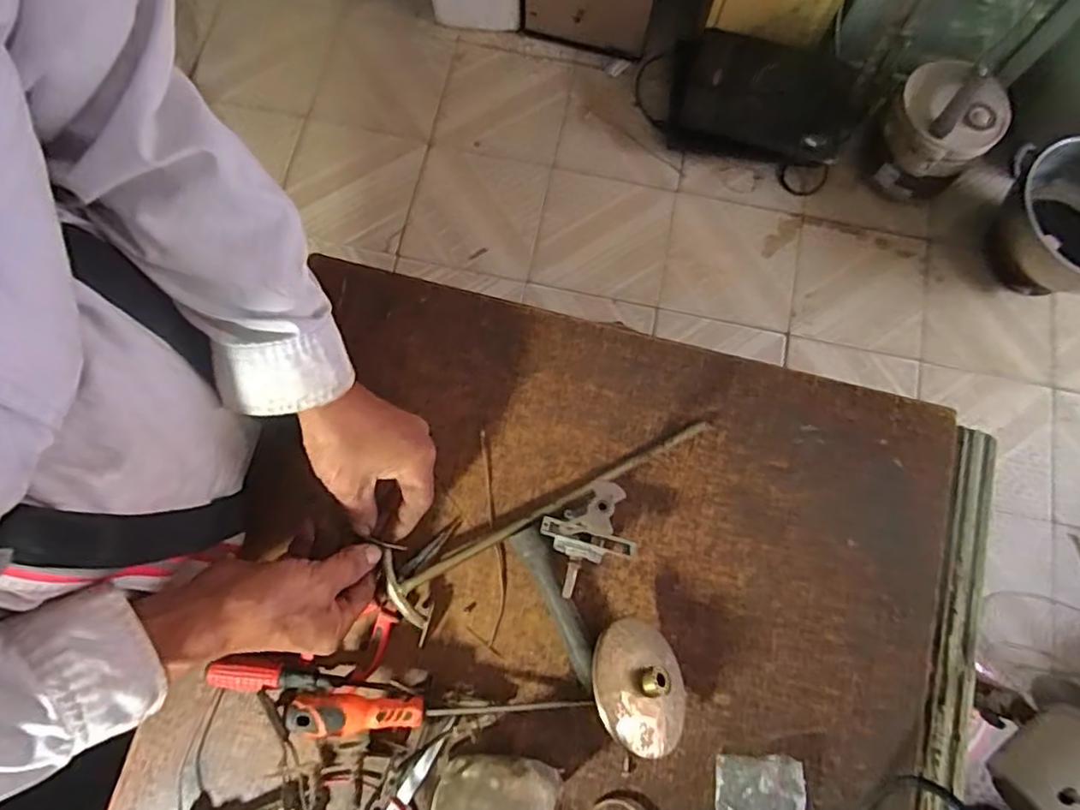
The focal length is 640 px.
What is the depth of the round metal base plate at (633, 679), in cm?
46.4
